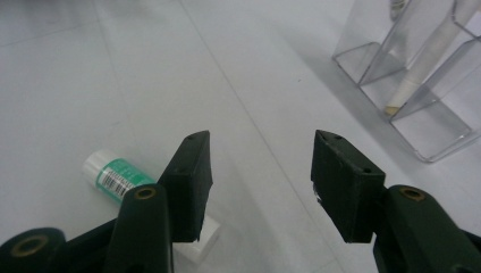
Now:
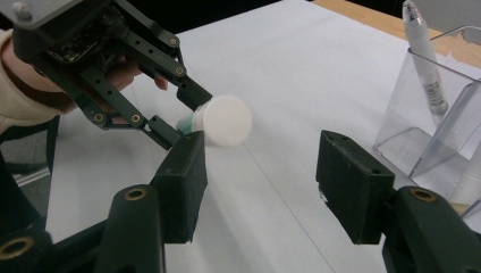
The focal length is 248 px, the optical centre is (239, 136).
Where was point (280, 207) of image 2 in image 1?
[234, 102]
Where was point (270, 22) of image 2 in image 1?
out of view
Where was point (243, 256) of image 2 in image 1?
hidden
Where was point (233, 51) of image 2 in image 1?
out of view
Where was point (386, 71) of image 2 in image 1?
out of view
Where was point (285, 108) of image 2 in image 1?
[253, 12]
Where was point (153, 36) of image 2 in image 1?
moved
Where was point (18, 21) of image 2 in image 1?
out of view
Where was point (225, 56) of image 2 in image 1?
out of view
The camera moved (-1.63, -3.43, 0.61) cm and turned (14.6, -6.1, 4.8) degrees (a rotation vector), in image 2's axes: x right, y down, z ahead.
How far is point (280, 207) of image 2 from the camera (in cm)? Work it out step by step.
In image 1: (234, 102)
Lens distortion: small
Corrected for the turn = (234, 102) rotated by (-14.6, 6.1, -4.8) degrees = (260, 165)
Disparity in y = 165 - 207 = -42 px
Pixels from centre = 165 - 136 = 29 px
Depth = (focal length * move down - pixels from centre * move ahead) / disparity = (248 * (-3.43) - 29 * 0.61) / (-42) = (-850.64 - 17.69) / (-42) = -868.33 / (-42) = 20.7 cm
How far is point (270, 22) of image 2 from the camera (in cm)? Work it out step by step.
In image 1: out of view, so can't triangulate
Depth by eye ≈ 47.1 cm
